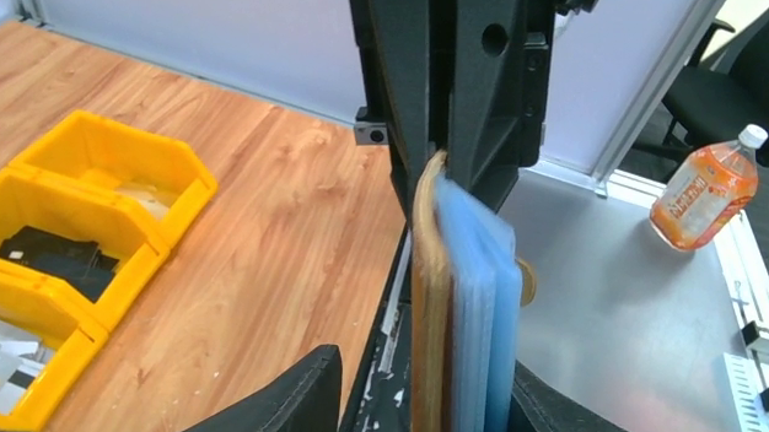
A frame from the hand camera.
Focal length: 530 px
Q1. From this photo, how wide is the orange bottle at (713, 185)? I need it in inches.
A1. around 4.2 inches

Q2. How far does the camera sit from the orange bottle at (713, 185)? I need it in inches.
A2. around 29.8 inches

